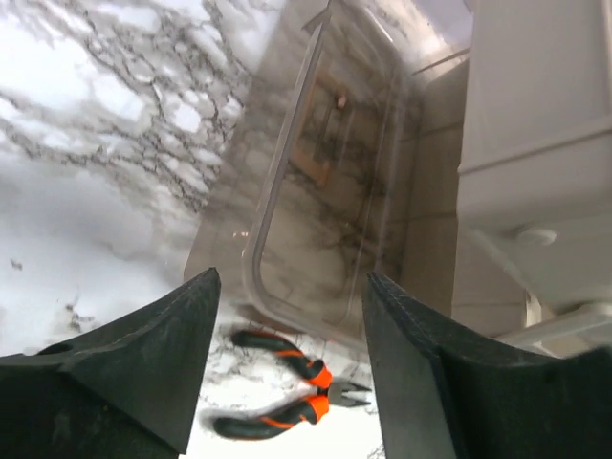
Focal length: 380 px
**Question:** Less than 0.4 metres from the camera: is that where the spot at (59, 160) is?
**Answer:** yes

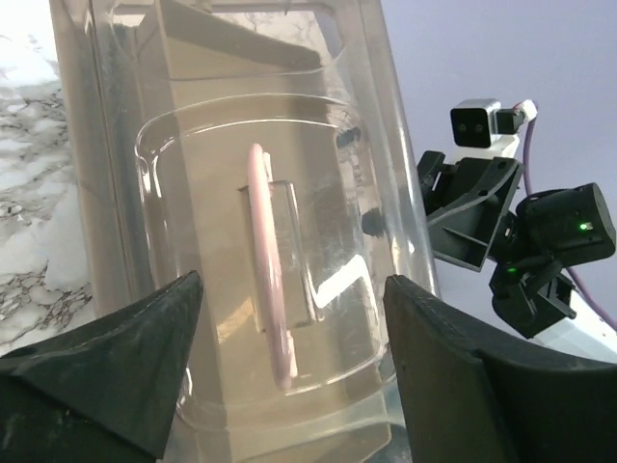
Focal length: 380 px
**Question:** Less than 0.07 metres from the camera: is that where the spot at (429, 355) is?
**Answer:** no

